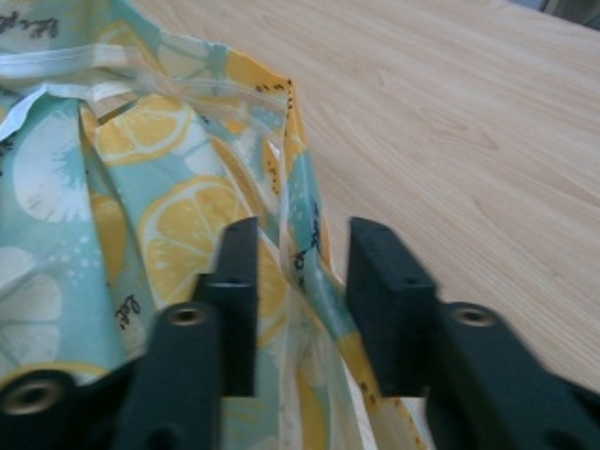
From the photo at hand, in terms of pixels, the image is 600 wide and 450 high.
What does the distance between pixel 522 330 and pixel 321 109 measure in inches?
7.65

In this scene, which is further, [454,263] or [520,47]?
[520,47]

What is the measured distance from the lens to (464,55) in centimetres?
34.9

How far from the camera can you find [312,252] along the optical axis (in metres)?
0.111

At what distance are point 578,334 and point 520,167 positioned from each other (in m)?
0.111

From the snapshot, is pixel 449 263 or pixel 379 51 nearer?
pixel 449 263

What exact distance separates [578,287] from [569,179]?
80mm

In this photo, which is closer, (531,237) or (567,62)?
(531,237)

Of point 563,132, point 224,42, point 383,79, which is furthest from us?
point 224,42

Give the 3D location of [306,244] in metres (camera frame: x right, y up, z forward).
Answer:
(0.002, -0.005, 0.114)

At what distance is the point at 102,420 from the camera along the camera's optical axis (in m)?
0.059

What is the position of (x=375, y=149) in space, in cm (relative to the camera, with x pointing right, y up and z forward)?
(5.1, 5.1, 28.0)

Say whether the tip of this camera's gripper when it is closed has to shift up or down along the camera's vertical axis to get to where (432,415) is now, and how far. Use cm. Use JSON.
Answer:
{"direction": "down", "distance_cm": 2.7}

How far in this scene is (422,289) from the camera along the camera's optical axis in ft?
0.243

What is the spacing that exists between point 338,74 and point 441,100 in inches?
3.27

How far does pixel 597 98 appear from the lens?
31.2 cm

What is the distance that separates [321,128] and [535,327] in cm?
17.8

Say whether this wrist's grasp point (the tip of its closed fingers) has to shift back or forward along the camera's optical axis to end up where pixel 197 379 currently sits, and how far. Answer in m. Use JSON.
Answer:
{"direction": "back", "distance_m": 0.059}

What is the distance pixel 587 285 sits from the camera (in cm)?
21.8

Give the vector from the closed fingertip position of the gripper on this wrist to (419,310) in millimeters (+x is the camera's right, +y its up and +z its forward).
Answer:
(21, -9, -38)

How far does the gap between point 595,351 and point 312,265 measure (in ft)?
0.546

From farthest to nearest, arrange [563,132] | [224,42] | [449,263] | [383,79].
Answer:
[224,42]
[383,79]
[563,132]
[449,263]

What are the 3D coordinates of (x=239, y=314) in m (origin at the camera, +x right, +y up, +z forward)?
(-0.011, -0.016, 0.075)

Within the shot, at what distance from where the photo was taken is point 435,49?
13.96 inches

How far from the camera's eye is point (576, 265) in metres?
0.226

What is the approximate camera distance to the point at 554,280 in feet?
0.722

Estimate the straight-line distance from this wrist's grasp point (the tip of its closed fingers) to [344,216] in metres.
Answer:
0.136
